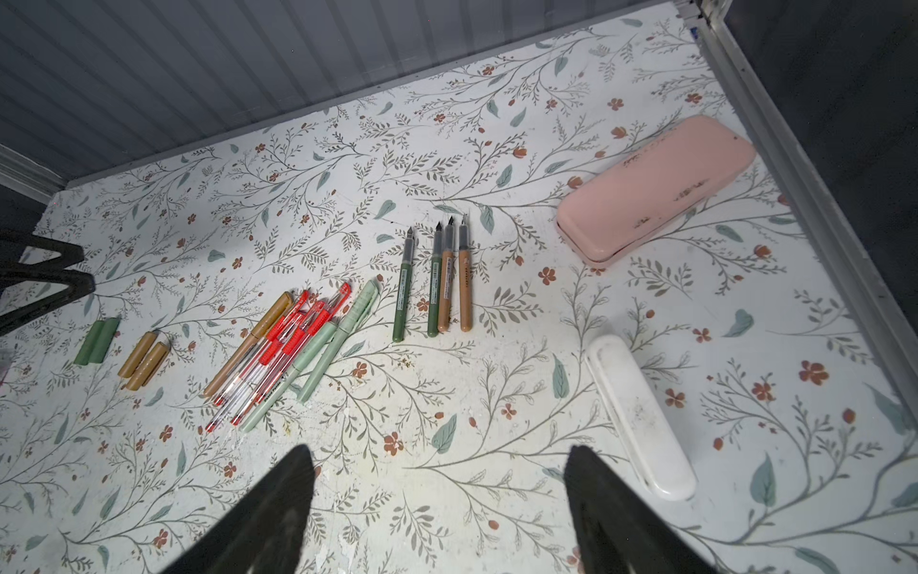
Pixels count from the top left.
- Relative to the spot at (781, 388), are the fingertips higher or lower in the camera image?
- The fingertips are lower in the camera image.
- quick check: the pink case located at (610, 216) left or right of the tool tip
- Right for the pink case located at (610, 216).
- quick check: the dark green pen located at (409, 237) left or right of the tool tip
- Left for the dark green pen located at (409, 237).
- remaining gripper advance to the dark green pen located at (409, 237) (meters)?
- I'd say 0.285m.
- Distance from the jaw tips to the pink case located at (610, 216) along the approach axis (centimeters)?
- 22.1cm more.
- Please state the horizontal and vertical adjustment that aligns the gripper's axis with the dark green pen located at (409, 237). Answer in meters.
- It's 0.043m left and 0.034m down.
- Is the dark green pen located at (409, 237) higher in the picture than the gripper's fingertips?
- Yes.
